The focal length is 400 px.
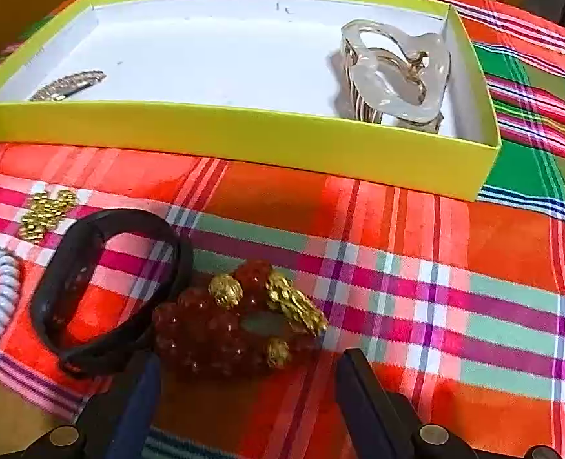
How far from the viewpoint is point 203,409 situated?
0.374 ft

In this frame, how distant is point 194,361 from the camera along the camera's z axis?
0.369 feet

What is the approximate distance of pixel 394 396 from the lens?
89 mm

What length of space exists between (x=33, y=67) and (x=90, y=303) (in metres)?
0.19

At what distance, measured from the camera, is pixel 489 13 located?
292 mm

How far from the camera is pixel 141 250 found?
149mm

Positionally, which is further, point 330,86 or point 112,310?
point 330,86

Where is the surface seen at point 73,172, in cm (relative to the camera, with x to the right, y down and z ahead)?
(-10.2, -3.0, 17.6)

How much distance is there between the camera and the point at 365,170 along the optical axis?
16.3cm

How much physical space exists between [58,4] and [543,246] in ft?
2.94

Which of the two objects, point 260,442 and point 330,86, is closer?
point 260,442

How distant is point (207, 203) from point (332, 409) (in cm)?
9.4

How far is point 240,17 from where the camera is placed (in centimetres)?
25.8

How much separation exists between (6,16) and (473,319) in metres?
0.99

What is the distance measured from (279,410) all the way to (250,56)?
197mm

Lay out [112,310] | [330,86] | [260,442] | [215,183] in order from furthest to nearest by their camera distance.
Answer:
[330,86], [215,183], [112,310], [260,442]

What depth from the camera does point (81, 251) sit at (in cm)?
13.5

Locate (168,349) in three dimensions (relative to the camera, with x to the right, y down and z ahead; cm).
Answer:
(-3.4, 3.6, 11.1)

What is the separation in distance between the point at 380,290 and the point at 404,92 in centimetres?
8.0

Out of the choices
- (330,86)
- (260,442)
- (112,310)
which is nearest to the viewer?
(260,442)

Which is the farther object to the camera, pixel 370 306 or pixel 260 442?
pixel 370 306

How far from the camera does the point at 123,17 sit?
0.873 feet

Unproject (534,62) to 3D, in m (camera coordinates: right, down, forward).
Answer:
(0.197, -0.131, 0.243)
